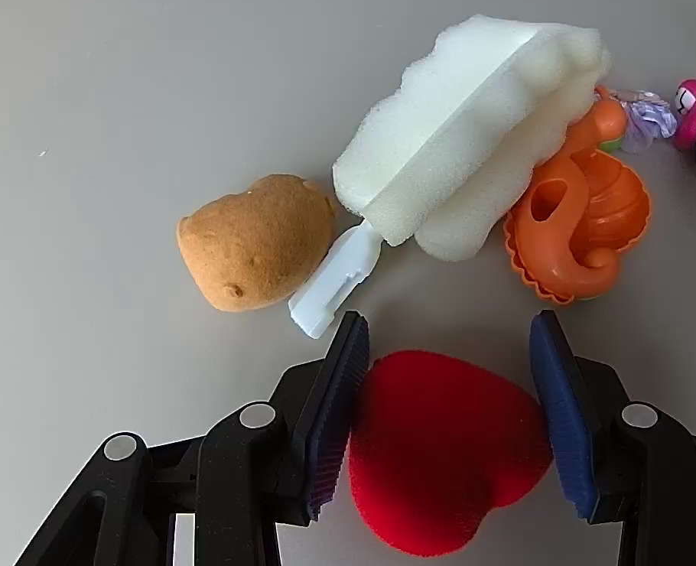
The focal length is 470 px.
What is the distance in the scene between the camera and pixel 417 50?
0.656 feet

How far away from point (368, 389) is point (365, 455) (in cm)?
1.5

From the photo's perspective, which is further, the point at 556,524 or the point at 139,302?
the point at 139,302

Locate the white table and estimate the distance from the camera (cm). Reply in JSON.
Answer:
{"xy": [67, 116], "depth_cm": 20.8}

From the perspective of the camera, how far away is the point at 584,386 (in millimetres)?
81

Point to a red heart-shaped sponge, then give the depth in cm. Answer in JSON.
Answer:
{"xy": [442, 460], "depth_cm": 9.0}

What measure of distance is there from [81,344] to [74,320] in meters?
0.01

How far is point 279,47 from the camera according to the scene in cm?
21.3

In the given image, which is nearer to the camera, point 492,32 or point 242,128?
point 492,32

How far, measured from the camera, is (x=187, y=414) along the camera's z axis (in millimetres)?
128

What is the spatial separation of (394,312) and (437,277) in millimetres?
17

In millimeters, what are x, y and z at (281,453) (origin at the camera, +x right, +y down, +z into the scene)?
(-13, 30, 78)

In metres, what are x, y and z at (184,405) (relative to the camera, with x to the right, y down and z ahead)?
(-0.048, 0.036, 0.129)

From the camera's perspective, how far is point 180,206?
0.545 ft

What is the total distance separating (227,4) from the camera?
0.807 ft

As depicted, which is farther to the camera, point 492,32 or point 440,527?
point 492,32

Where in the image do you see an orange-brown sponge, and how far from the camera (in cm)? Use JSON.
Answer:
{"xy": [255, 239], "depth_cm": 11.9}

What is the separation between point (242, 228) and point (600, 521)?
0.336ft

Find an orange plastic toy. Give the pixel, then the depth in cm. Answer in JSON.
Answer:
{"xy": [572, 223], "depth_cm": 11.7}

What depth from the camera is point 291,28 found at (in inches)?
8.69

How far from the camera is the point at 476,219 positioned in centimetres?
11.8

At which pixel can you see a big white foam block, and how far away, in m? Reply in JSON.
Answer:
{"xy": [465, 139], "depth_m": 0.102}
